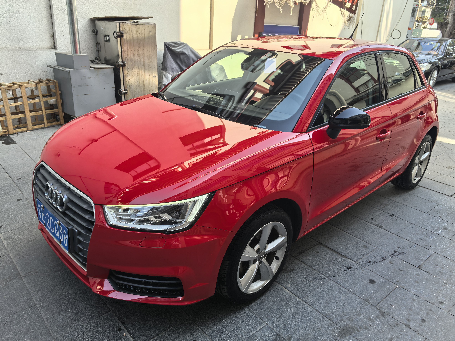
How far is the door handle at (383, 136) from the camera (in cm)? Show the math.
Opposite edges: (376, 138), (390, 133)
Physical span ≈ 11.3 cm
Span in the image = sqrt((390 - 376)^2 + (138 - 133)^2) = 15 px
Focal length ≈ 360 px
Distance from the camera = focal length * physical span / span in the image = 360 * 11.3 / 15 = 271.2 cm
